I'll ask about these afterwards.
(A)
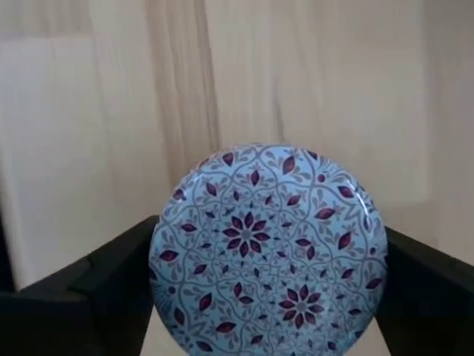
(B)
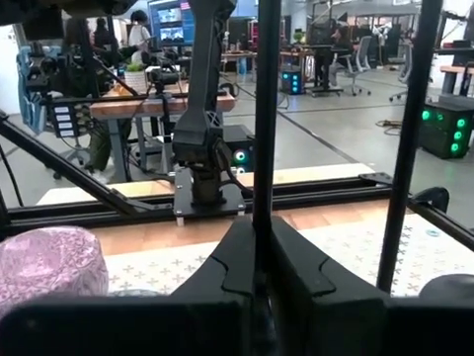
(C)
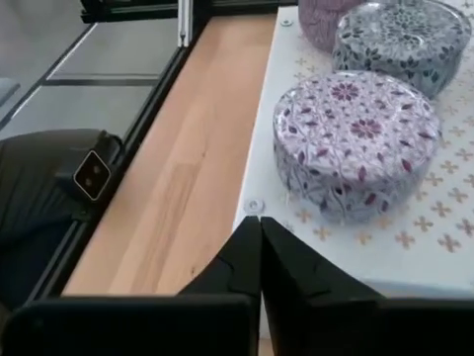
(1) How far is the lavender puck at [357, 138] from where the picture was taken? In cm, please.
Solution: I'd say 11.6 cm.
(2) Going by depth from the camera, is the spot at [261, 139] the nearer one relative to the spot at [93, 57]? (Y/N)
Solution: Y.
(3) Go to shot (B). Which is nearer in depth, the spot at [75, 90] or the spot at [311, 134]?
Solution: Pretty sure it's the spot at [75, 90].
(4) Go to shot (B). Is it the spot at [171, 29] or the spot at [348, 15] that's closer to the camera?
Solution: The closer one is the spot at [171, 29].
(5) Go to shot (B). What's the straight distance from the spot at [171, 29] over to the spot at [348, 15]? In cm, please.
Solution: Just about 373.6 cm.
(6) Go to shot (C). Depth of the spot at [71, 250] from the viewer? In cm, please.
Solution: Somewhere near 33.1 cm.
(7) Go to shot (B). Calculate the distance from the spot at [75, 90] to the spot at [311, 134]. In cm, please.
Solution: About 281.9 cm apart.
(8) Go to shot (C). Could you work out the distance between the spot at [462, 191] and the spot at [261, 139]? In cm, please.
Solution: My estimate is 9.7 cm.
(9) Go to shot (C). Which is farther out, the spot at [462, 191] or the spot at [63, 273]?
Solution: The spot at [63, 273] is further.
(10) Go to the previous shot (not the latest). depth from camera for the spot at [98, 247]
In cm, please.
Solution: 16.9 cm from the camera.
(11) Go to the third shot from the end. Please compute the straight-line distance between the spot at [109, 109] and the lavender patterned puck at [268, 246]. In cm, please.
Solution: About 8.9 cm.
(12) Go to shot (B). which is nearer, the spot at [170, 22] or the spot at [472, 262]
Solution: The spot at [472, 262].
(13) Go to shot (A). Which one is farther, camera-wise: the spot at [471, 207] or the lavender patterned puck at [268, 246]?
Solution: It's the spot at [471, 207].
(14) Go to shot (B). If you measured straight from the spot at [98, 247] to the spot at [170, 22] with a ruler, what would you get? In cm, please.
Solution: Looks like 316.7 cm.
